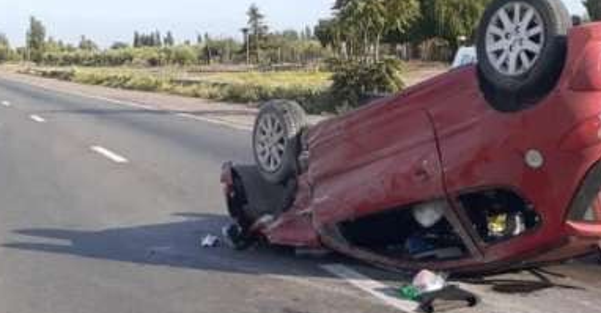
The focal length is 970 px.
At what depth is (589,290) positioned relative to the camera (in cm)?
632

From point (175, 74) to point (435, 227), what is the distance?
65.3 metres

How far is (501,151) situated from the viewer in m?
5.64

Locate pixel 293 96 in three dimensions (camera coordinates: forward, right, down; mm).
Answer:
(30863, -191, -1867)

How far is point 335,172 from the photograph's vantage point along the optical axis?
707 cm

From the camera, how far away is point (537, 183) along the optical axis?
5569mm

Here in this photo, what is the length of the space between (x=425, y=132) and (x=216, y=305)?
1780mm

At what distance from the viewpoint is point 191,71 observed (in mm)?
80832

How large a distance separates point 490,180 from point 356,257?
1628mm

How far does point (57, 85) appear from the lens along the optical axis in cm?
6059

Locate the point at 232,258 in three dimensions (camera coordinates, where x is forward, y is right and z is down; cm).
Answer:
(796, -55, 83)

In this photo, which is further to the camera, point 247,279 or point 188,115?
point 188,115

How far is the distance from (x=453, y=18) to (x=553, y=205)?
62324 millimetres

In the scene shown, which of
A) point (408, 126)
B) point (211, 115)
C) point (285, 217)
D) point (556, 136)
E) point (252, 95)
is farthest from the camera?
point (252, 95)

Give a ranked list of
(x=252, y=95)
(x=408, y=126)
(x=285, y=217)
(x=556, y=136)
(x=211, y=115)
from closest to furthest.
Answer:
(x=556, y=136)
(x=408, y=126)
(x=285, y=217)
(x=211, y=115)
(x=252, y=95)

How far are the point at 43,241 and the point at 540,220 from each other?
200 inches

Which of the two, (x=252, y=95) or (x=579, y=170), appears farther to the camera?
(x=252, y=95)

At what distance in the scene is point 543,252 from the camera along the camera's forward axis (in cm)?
595

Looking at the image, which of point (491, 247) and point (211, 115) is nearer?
point (491, 247)

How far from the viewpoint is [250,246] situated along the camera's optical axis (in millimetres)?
8309

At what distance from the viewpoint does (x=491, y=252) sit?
6125 mm

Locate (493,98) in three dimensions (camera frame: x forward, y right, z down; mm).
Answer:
(5663, 1134, -346)

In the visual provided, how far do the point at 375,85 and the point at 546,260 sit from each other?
21036mm
